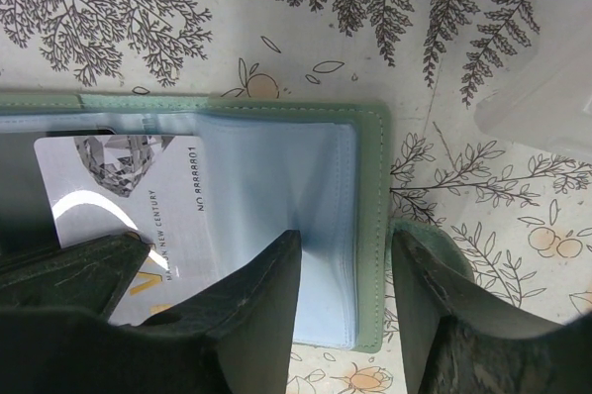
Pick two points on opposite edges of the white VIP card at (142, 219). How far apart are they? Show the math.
Actual span ≈ 5.5 cm
Opposite edges: (59, 238), (206, 206)
Span in pixels = √((206 − 59)² + (238 − 206)²) = 150 px
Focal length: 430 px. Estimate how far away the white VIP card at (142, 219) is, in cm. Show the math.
Distance = focal length × actual span / span in pixels = 430 × 5.5 / 150 = 15.8 cm
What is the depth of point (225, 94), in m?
0.135
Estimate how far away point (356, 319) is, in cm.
16.8
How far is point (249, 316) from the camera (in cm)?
7.6
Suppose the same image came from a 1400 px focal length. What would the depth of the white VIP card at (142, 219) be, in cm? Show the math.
Distance = focal length × actual span / span in pixels = 1400 × 5.5 / 150 = 51.3 cm
